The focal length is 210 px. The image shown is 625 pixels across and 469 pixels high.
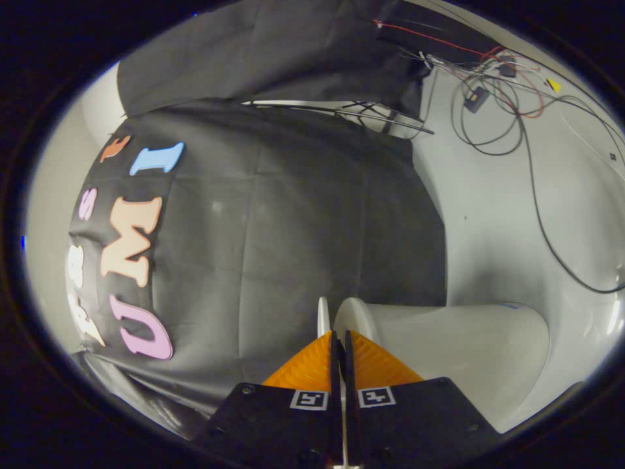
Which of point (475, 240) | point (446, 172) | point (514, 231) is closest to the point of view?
point (514, 231)

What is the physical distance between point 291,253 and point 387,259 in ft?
0.813

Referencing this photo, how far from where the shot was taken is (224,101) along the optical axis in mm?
625

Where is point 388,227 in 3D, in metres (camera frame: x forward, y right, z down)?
(0.530, 0.199, -0.023)

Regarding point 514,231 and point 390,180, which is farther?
point 390,180

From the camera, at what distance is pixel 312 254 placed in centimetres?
52.4

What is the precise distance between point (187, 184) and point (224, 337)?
54.4 centimetres

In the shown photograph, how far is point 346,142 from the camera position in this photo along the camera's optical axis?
58.6 centimetres

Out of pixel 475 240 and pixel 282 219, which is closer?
pixel 475 240

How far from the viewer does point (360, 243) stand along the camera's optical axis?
524mm

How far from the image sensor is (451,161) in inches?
17.60

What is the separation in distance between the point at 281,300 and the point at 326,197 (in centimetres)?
32.8

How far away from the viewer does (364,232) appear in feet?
1.736

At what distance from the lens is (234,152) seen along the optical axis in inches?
22.48

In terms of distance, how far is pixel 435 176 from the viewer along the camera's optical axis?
53.0 cm

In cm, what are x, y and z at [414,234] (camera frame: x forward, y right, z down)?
(52.3, 27.5, -0.2)

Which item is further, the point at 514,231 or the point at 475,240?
the point at 475,240

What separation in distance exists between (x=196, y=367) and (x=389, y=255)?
0.769 metres

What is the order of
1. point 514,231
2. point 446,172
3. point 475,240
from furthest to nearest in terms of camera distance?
point 446,172 > point 475,240 > point 514,231

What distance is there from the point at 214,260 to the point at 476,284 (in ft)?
2.153

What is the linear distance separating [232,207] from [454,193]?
0.597 m

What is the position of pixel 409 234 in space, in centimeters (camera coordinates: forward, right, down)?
(52.4, 26.1, 0.0)

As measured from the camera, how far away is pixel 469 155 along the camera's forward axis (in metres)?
0.367
